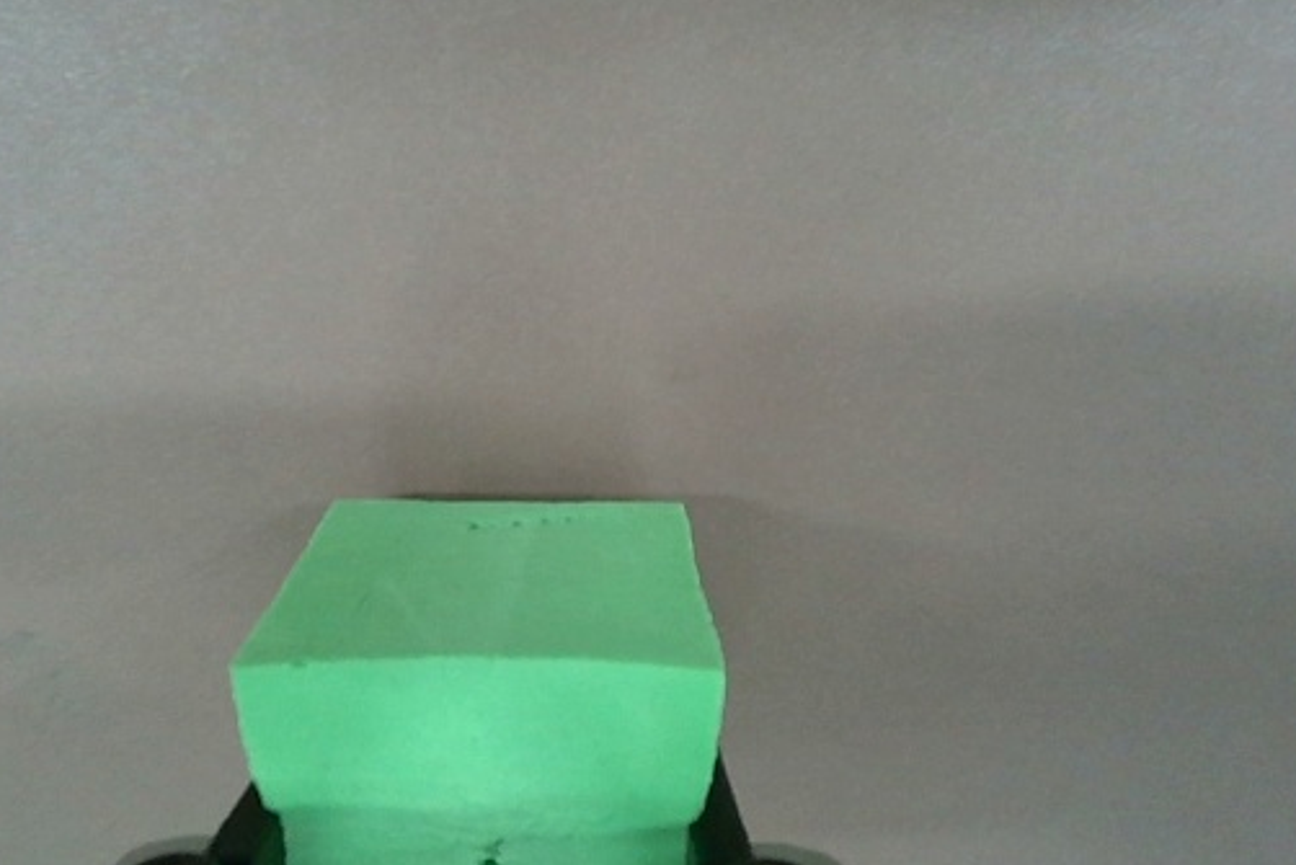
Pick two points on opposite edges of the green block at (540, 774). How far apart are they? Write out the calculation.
True span ≈ 5.8 cm
Edge pixels: (253, 772), (707, 776)
Span in pixels = √((707 - 253)² + (776 - 772)²) = 454 px
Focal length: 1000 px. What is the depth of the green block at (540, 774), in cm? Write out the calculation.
Depth = focal length · true span / span in pixels = 1000 · 5.8 / 454 = 12.8 cm
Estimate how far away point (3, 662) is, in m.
0.198
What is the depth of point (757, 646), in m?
0.191
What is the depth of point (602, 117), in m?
0.171
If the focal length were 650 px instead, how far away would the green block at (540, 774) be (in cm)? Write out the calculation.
Depth = focal length · true span / span in pixels = 650 · 5.8 / 454 = 8.3 cm
